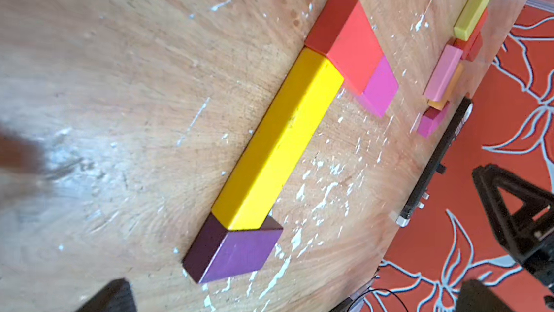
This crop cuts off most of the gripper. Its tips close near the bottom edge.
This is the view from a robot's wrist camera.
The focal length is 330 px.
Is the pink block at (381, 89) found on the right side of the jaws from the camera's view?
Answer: Yep
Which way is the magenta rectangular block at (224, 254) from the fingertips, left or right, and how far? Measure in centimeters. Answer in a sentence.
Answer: The off-center distance of the magenta rectangular block at (224, 254) from the gripper centerline is 3.4 centimeters to the left.
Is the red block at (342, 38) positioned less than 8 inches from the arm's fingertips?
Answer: Yep
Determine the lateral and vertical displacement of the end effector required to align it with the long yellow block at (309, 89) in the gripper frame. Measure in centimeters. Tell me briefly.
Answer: Go 0.8 centimeters to the right and 2.4 centimeters up.
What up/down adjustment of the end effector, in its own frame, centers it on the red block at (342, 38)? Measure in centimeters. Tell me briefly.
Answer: It's 4.4 centimeters up in the gripper's frame.
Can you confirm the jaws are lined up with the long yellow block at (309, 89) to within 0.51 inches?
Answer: Nope
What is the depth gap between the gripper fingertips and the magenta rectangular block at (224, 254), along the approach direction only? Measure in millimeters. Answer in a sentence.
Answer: For the fingertips to be even with the magenta rectangular block at (224, 254), the arm must advance 53 millimeters.
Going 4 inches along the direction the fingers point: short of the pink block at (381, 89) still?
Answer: Yep
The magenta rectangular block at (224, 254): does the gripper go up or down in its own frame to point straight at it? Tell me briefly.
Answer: Move down.
